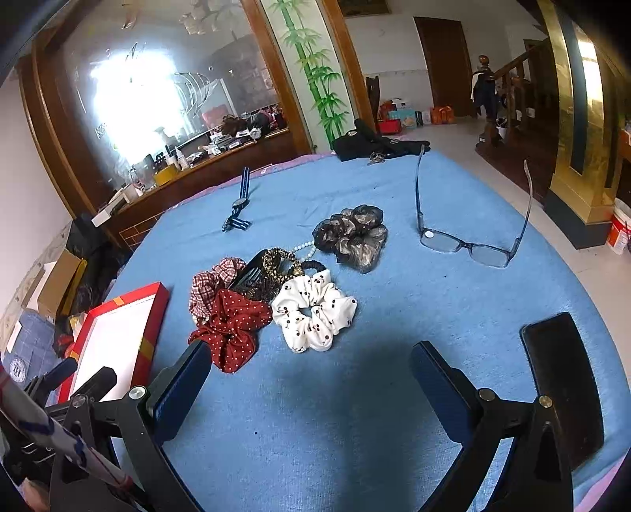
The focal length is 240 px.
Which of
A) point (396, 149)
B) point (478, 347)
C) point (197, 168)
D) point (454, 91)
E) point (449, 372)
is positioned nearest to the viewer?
point (449, 372)

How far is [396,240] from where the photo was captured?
0.319 metres

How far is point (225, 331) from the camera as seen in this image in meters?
0.266

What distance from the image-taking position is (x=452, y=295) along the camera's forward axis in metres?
0.232

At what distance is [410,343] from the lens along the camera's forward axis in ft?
0.696

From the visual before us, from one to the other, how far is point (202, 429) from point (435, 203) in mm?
455

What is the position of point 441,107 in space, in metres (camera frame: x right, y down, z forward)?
(2.227, -2.820, 2.973)

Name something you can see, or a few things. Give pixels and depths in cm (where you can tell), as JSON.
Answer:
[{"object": "grey scrunchie", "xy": [353, 236], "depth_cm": 28.8}, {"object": "box lid", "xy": [130, 299], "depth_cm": 37.6}, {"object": "white scrunchie", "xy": [314, 315], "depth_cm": 22.7}, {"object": "dark phone", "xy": [562, 386]}, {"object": "black comb", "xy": [247, 277], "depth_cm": 29.4}, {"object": "eyeglasses", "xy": [469, 246], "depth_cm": 26.9}]

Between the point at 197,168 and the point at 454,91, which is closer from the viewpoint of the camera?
the point at 197,168

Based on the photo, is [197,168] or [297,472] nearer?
[297,472]

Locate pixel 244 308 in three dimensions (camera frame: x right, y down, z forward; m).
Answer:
(-0.075, 0.041, 0.262)

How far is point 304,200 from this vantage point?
1.576 feet

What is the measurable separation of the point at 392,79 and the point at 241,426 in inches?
177.30

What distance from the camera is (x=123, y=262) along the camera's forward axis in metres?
1.092

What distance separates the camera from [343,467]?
0.483 feet

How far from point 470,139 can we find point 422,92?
142.6 centimetres

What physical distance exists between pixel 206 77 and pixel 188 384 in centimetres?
112.0

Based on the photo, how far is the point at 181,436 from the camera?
0.193 metres
